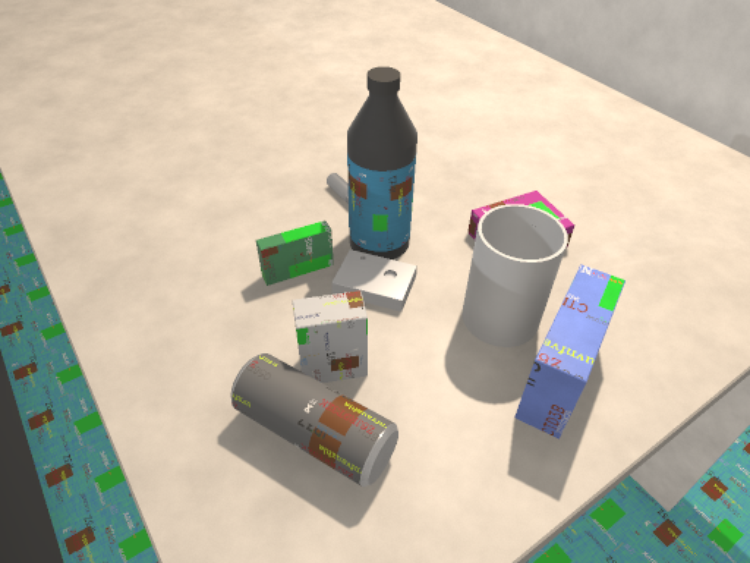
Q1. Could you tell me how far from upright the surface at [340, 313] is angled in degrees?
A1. 89

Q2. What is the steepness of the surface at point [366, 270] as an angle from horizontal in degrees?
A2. 0

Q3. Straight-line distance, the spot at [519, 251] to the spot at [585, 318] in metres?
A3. 0.114

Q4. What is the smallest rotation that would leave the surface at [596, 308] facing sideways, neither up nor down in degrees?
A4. 90

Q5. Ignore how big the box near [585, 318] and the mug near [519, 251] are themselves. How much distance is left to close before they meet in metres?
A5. 0.015

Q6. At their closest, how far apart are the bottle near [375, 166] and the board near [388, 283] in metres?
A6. 0.007

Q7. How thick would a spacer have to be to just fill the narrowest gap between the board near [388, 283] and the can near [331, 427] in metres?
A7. 0.115

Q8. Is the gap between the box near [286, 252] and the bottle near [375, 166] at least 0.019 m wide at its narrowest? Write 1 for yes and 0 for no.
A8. 1

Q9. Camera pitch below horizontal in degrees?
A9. 46

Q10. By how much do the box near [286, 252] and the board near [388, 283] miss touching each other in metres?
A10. 0.014

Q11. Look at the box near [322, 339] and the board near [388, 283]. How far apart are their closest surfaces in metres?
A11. 0.058

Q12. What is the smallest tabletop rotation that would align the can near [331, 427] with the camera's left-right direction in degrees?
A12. 32

